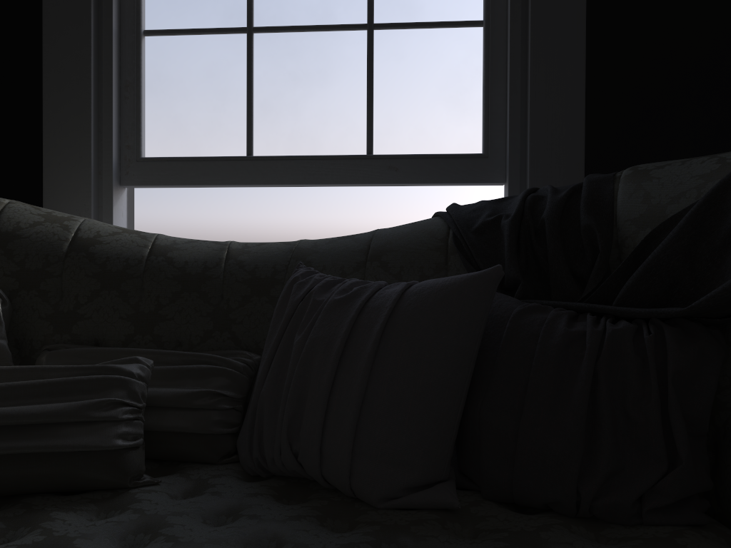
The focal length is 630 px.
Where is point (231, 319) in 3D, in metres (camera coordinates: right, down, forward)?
(-0.33, 0.08, 1.58)

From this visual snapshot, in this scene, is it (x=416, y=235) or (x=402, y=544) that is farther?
(x=416, y=235)

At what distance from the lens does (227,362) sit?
4.76 feet

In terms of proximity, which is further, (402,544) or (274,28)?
(274,28)

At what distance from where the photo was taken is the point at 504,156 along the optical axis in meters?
2.15

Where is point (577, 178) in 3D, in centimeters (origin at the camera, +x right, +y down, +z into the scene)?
(69, -35, 205)

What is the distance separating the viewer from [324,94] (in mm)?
2227

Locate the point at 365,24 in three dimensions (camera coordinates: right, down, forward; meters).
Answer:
(0.00, -0.91, 2.21)

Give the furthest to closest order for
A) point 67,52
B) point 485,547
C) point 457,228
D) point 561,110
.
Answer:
point 67,52, point 561,110, point 457,228, point 485,547

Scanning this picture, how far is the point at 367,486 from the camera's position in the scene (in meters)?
1.10

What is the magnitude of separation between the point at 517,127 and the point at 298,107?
761 millimetres

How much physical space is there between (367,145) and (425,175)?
0.23 metres

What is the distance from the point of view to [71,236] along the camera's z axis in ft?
5.57

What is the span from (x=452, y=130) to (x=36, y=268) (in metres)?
1.37

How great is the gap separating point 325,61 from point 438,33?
403 millimetres

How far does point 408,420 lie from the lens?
113 centimetres

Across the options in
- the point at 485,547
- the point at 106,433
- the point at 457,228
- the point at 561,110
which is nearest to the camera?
the point at 485,547

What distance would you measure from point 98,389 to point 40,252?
58 centimetres

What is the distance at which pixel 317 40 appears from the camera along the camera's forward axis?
2.23 metres

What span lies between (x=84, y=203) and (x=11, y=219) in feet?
1.68

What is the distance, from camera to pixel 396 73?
221 centimetres

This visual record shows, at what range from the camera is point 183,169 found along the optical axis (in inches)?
88.4

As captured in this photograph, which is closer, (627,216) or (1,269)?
(627,216)
